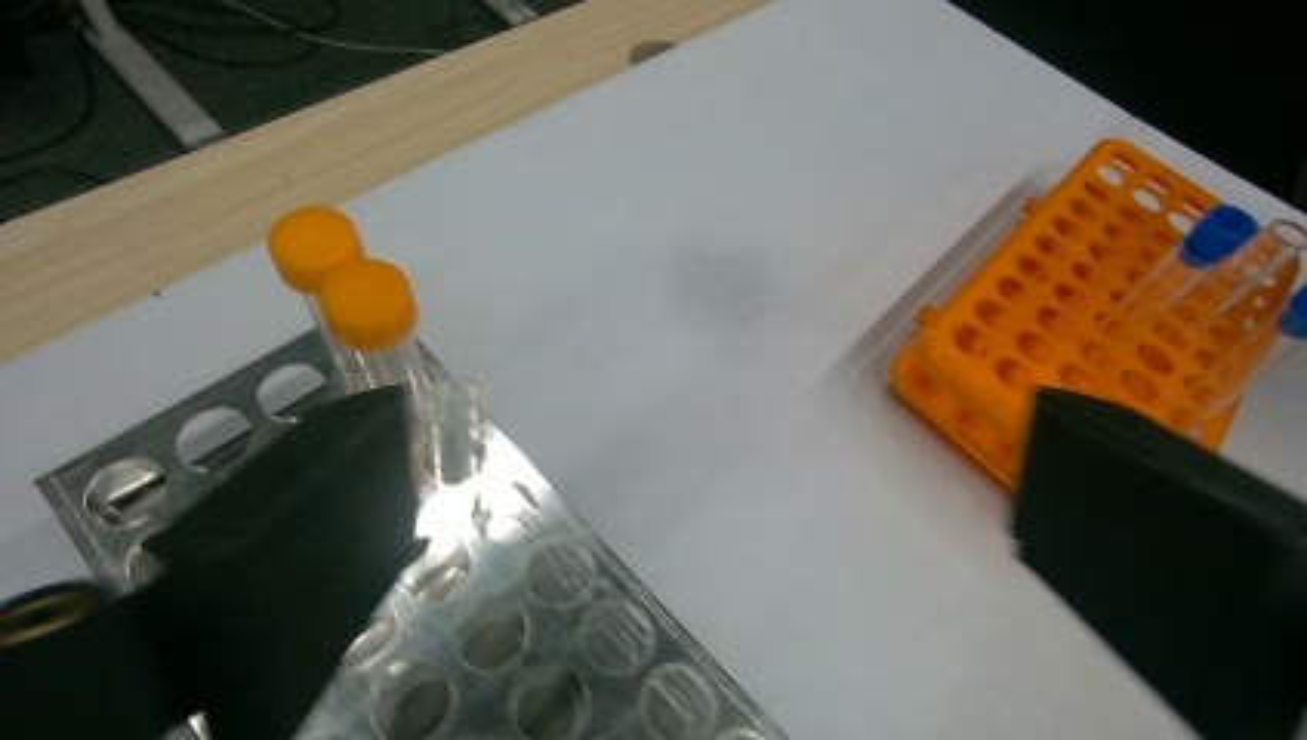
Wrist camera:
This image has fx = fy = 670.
[request] please estimate depth for the orange rack at pixel (1006, 343)
Tell me briefly.
[reply] About 29.2 cm.
[request] Depth to the orange cap at pixel (315, 242), please. Tell me briefly.
[reply] 16.3 cm or so.
[request] With the gripper opened to 1 cm, will the orange cap at pixel (315, 242) fit between the fingers?
[reply] no
[request] Estimate the true distance between the orange rack at pixel (1006, 343) and the orange cap at pixel (315, 242). Answer in a sentence.
[reply] I'd say 27.2 cm.
